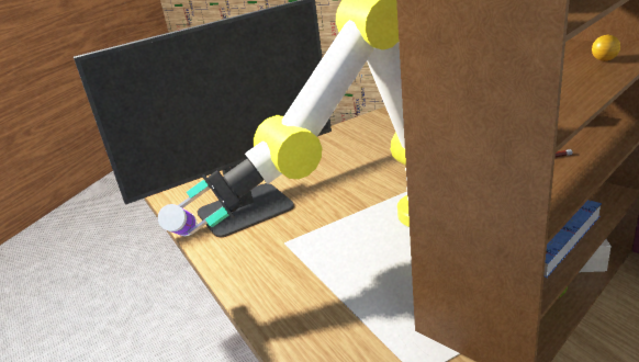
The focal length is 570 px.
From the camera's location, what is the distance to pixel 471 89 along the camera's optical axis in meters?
0.716

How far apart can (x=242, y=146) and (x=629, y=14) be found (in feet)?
2.771

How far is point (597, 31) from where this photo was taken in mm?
994

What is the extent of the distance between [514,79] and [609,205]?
1.607 ft

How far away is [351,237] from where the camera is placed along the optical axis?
1.290 meters

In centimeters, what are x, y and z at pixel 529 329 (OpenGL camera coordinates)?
(30.4, -21.6, -81.9)

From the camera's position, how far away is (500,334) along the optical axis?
864 millimetres

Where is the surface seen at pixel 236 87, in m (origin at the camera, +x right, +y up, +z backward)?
(-0.193, 0.217, -1.326)

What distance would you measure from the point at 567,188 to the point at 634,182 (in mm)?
302

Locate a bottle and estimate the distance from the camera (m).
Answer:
(176, 219), 0.951 m

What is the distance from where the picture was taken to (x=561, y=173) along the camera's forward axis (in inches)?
34.89

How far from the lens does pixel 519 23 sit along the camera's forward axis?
639 millimetres

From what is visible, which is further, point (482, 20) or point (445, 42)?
point (445, 42)

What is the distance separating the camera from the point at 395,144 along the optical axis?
1.252 metres

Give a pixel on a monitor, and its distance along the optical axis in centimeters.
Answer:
[201, 102], 129.6 centimeters

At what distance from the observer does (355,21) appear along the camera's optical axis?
103.3 cm

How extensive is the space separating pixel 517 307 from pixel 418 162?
253 mm
